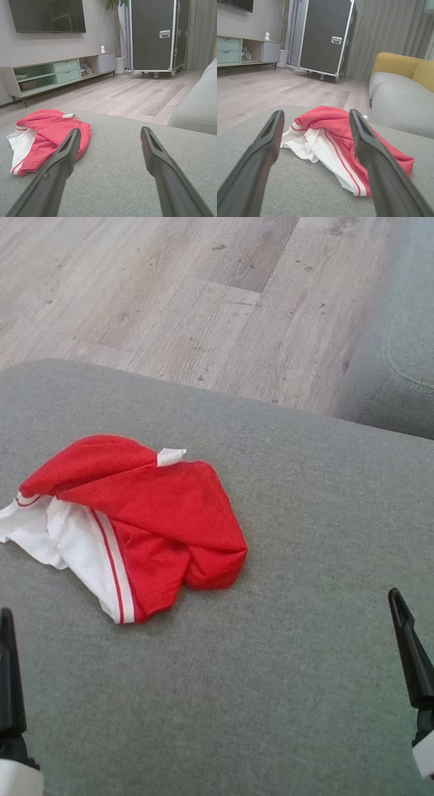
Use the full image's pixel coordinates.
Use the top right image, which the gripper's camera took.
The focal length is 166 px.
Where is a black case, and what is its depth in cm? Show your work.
Location: (327, 36)
Endpoints: (302, 33), (346, 40)
Size in pixels = √((346 - 302)² + (40 - 33)²) = 45 px
Actual size ≈ 70.9 cm
Distance = focal length · actual size / size in pixels = 166 · 70.9 / 45 = 261.5 cm
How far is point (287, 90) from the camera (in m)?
1.986
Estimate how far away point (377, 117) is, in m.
1.084
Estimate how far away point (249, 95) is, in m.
1.589
